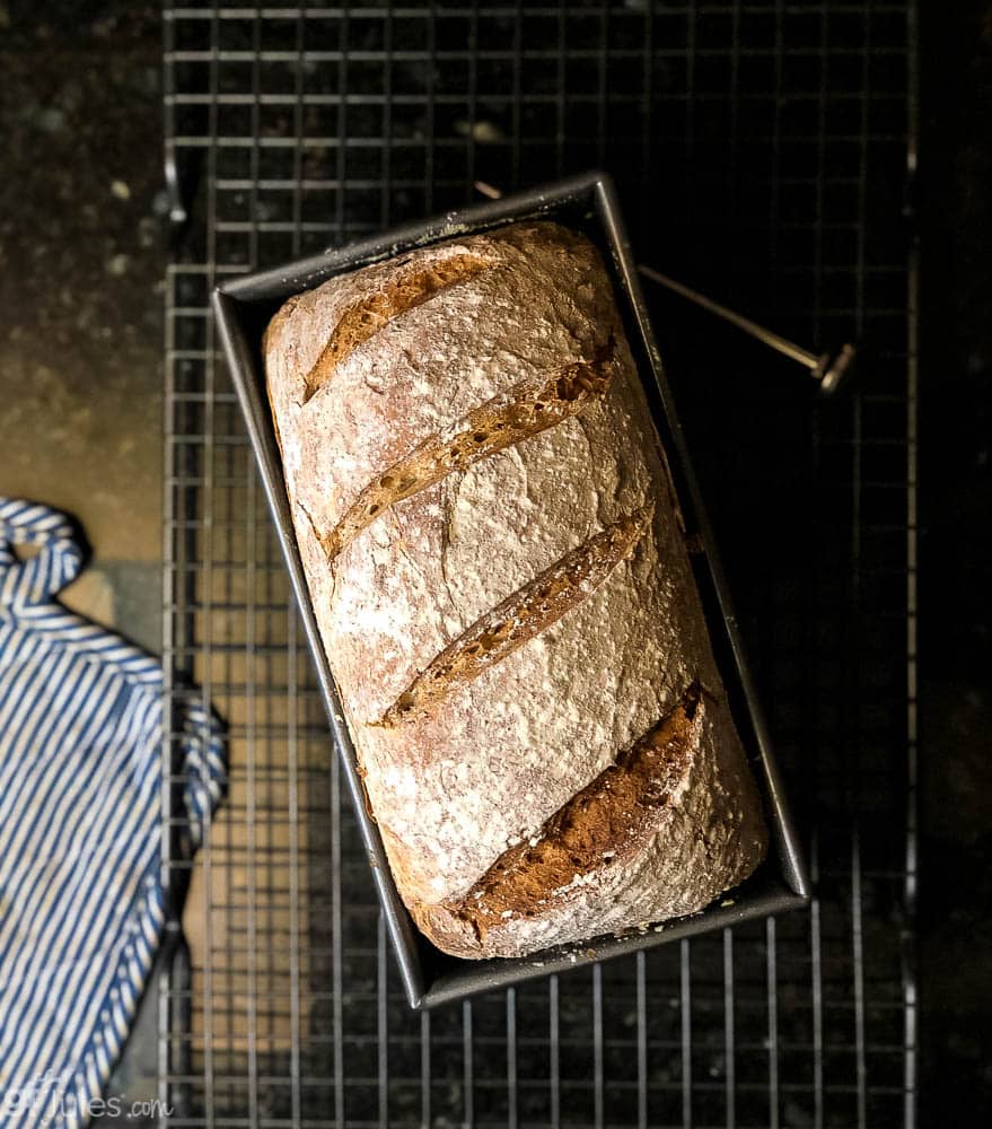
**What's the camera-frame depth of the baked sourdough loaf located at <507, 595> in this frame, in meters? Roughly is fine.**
Somewhere near 0.42 meters.

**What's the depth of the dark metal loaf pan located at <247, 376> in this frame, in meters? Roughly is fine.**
Somewhere near 0.47 meters.

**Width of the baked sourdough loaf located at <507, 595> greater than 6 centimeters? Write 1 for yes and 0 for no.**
1

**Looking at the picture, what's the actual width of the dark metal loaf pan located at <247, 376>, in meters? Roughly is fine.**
Around 0.13 meters across.

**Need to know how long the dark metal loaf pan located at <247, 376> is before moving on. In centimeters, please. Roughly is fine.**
I'd put the dark metal loaf pan located at <247, 376> at 24 centimeters.

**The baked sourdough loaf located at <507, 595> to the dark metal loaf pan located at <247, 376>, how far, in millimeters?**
approx 117 millimeters

